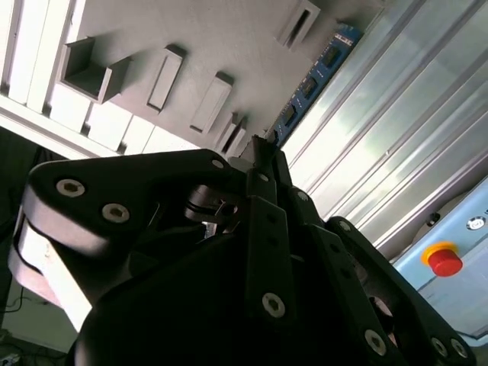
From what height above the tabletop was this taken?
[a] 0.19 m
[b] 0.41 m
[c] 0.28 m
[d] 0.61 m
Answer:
[c] 0.28 m
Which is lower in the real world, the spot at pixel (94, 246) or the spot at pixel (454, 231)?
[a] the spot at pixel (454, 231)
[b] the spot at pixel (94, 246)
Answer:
[a] the spot at pixel (454, 231)
